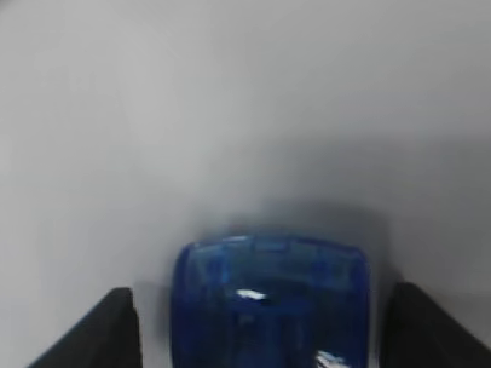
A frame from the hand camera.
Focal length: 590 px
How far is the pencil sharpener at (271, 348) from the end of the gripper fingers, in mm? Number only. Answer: 14
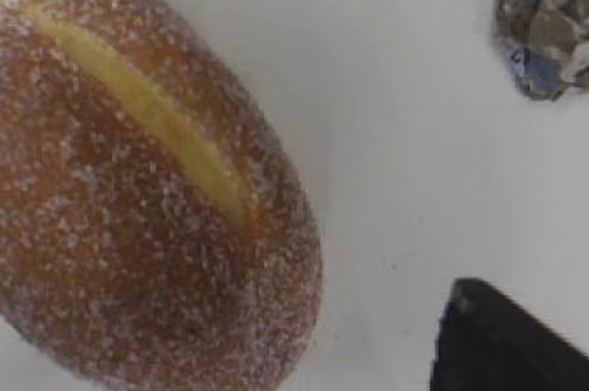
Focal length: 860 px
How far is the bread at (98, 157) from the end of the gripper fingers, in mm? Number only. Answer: 33
